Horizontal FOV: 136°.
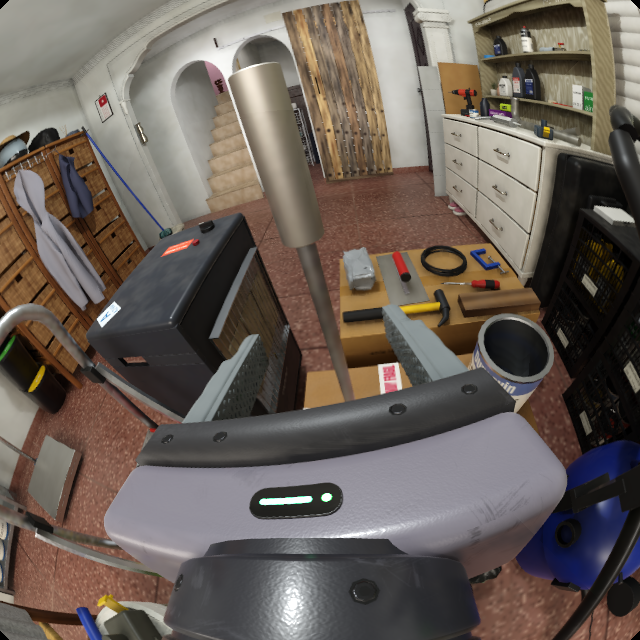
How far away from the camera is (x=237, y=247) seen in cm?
63.4

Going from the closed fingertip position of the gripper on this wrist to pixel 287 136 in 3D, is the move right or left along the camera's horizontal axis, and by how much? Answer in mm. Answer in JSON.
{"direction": "left", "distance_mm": 22}

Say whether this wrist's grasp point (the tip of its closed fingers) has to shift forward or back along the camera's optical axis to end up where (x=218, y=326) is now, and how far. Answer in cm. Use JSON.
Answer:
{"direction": "forward", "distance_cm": 30.6}

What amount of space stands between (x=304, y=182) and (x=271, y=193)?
0.075 ft

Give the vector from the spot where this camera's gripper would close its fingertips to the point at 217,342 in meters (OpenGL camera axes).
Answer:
(-0.201, -0.032, -0.308)

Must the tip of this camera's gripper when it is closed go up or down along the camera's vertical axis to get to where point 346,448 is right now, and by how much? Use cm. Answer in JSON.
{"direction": "down", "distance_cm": 1.8}

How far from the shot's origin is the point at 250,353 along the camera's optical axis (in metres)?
0.16

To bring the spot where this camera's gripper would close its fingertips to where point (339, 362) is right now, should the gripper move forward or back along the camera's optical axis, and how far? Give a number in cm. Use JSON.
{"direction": "forward", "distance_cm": 11.5}

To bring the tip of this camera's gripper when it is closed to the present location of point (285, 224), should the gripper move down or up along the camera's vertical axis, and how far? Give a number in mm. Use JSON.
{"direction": "up", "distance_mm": 77}

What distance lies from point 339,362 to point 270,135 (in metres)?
0.24

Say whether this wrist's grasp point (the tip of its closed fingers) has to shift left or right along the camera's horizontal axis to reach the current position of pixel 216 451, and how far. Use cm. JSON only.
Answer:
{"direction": "left", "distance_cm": 3.0}

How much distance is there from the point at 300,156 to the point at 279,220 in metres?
0.05

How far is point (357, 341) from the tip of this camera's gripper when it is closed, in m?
0.56

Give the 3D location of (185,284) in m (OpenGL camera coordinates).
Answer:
(-0.244, 0.064, -0.443)

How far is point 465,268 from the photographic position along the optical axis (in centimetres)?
80.6

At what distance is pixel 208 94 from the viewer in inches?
115.24

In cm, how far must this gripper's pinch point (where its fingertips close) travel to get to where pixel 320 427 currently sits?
12.1

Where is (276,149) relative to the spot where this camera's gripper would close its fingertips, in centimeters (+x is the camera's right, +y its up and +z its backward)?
(-2.9, 11.4, 4.7)

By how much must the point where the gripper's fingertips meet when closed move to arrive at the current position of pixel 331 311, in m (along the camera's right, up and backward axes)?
(0.008, 0.019, -0.064)

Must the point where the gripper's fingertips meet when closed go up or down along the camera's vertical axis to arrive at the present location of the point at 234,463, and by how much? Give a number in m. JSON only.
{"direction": "down", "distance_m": 0.025}
